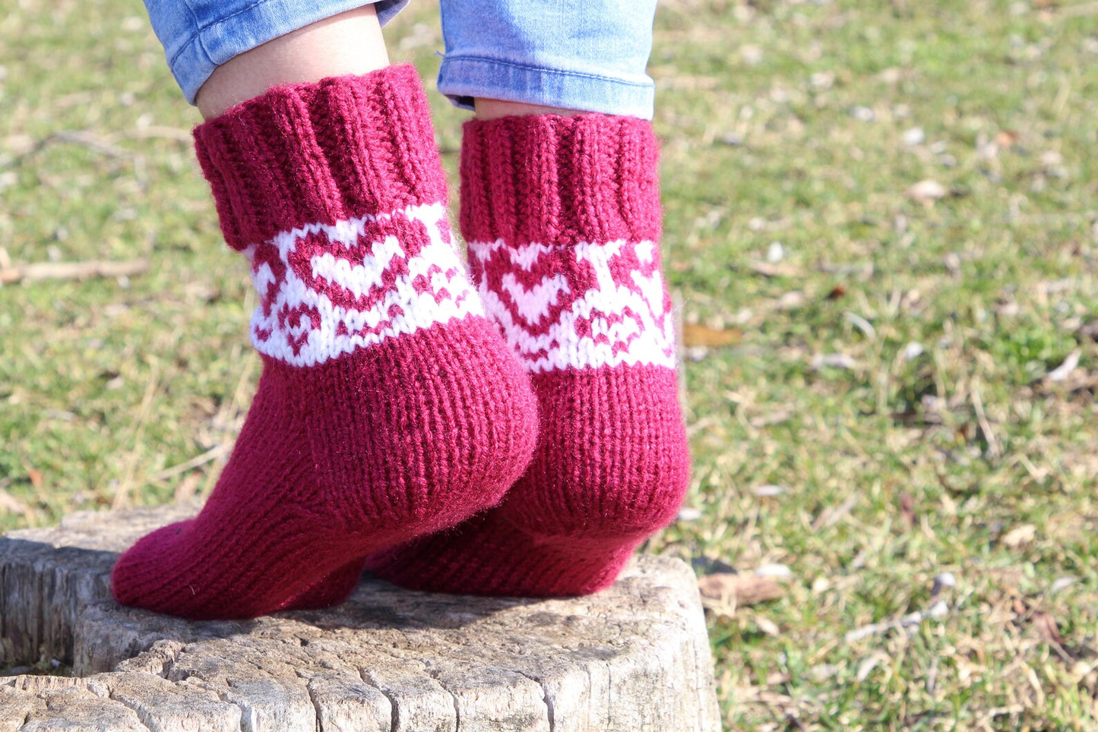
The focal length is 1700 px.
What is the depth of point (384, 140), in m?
0.767
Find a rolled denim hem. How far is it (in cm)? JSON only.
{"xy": [543, 86], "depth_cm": 80.9}
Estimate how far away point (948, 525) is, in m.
1.148
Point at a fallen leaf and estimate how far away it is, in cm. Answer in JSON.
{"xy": [739, 588], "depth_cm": 106.9}
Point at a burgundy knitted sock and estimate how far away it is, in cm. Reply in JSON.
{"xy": [342, 360], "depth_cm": 77.2}
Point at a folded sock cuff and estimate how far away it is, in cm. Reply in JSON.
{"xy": [322, 155], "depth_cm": 76.0}
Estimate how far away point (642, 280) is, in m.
0.830
